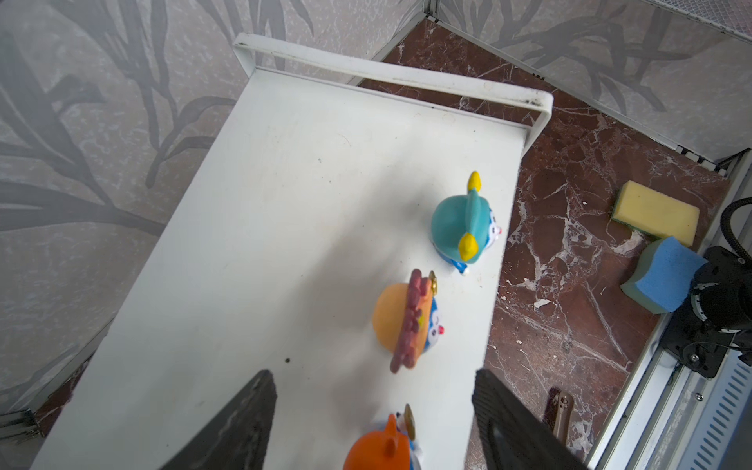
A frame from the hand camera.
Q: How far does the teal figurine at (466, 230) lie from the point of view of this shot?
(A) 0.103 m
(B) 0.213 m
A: A
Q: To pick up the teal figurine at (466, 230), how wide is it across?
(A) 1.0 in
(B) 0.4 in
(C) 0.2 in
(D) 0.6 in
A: A
